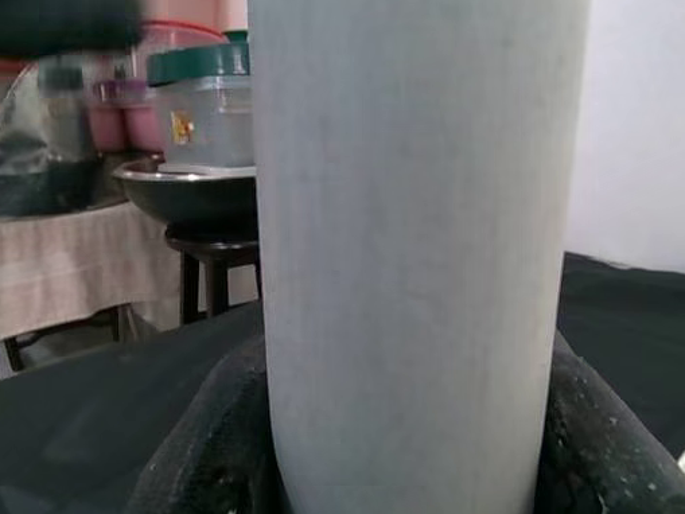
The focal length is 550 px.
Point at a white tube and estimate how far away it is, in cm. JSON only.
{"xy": [416, 90], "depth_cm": 4.9}
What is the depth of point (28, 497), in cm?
26.8
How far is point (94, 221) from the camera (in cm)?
75.4
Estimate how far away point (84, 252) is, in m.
0.746
